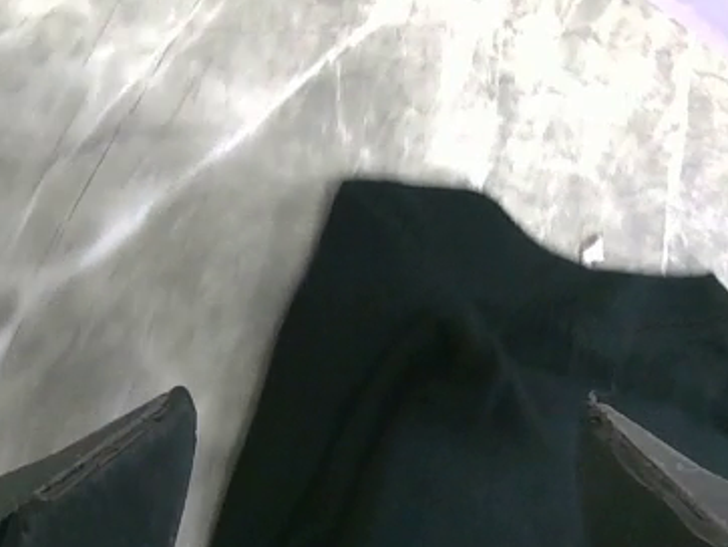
Does the small white label near (594, 252) appear closer to the camera than the spot at pixel (312, 318) in this picture?
A) No
B) Yes
Answer:
A
Which is further into the scene, the spot at pixel (708, 230) or the spot at pixel (602, 302)?
A) the spot at pixel (708, 230)
B) the spot at pixel (602, 302)
Answer:
A
If I'm looking through this camera, how far away is the spot at pixel (716, 224)?
A) 30.9 cm
B) 52.5 cm
C) 10.7 cm
D) 18.1 cm
Answer:
A
How far back from the lens is the spot at pixel (81, 31)?
A) 106.0 cm
B) 57.2 cm
C) 16.7 cm
D) 30.9 cm
Answer:
C
what is distance of the spot at pixel (479, 181) to the camera
A) 34.7 cm
B) 15.6 cm
C) 23.3 cm
Answer:
C
How far does the camera sit from the spot at pixel (505, 316)?
A) 14.7 cm
B) 23.8 cm
Answer:
B
Let me check the distance from the small white label near (594, 252) to the spot at pixel (505, 316).
A) 4.9 cm
B) 22.9 cm
C) 10.6 cm
D) 2.3 cm
Answer:
A
